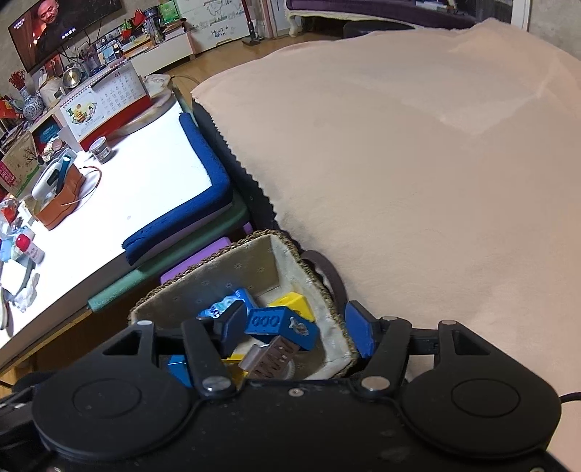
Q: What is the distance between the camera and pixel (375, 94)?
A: 35.3 cm.
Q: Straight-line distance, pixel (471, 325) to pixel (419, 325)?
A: 4.4 cm.
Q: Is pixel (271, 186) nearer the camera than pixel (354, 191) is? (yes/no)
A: No.
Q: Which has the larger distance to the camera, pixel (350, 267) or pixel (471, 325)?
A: Pixel (350, 267).
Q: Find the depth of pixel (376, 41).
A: 55.1 cm.
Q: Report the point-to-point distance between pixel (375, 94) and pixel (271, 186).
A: 21.6 cm.
